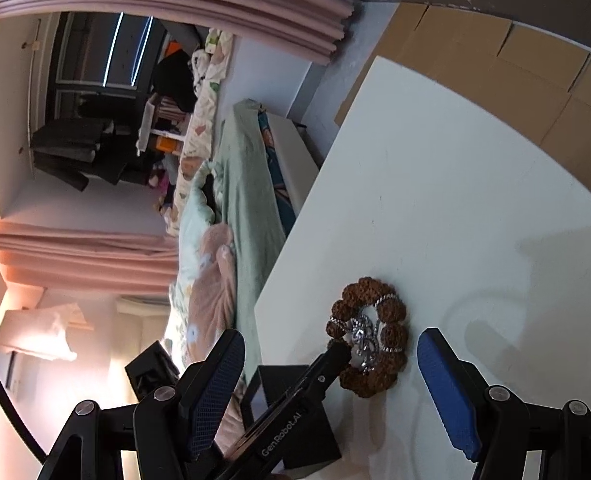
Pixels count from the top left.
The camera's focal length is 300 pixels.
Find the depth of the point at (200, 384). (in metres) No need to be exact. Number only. 0.08
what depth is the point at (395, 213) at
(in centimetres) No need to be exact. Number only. 22
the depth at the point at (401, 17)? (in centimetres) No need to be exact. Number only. 92
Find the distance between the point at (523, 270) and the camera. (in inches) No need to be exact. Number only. 4
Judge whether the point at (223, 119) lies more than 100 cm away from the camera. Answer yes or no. yes
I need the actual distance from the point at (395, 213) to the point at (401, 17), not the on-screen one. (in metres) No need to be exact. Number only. 1.19
